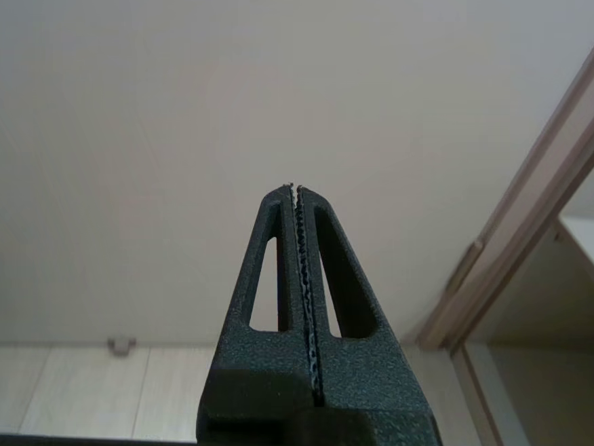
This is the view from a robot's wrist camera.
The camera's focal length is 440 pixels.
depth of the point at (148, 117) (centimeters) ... 51
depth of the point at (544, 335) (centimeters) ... 90
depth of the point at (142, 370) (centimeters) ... 80
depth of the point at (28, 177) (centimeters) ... 55
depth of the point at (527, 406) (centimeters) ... 84
